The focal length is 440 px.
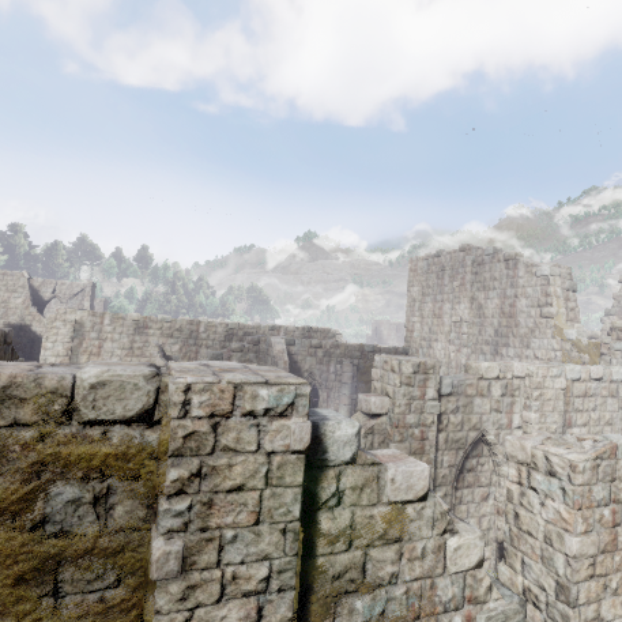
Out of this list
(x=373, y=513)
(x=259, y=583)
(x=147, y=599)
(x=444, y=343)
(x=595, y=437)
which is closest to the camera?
(x=147, y=599)

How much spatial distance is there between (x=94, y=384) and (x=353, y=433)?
260 centimetres

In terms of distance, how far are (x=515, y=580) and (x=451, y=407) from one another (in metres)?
5.17

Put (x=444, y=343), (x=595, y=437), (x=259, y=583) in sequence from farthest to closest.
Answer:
1. (x=444, y=343)
2. (x=595, y=437)
3. (x=259, y=583)

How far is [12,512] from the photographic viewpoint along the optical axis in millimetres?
3817

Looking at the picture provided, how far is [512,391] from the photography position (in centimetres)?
1218

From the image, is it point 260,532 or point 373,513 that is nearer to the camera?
point 260,532

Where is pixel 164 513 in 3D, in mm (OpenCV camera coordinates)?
(-1237, 1752, 3904)

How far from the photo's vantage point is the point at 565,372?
12949mm

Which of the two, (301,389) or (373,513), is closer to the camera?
(301,389)

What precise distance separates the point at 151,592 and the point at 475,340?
21210 millimetres

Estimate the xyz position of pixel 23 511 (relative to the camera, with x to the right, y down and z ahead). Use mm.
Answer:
(-2320, 1646, 3841)

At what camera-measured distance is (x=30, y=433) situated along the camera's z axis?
390 cm

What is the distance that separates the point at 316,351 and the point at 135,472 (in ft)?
70.1

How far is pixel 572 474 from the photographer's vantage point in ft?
19.1

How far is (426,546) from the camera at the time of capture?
206 inches

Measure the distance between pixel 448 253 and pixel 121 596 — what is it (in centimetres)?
2421

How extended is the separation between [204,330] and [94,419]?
23.5 metres

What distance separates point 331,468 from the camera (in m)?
4.80

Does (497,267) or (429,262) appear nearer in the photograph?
(497,267)

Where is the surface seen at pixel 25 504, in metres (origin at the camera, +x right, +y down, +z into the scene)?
(-2.31, 1.59, 3.84)

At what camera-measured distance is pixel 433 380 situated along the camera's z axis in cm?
1084

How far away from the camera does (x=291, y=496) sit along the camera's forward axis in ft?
14.1
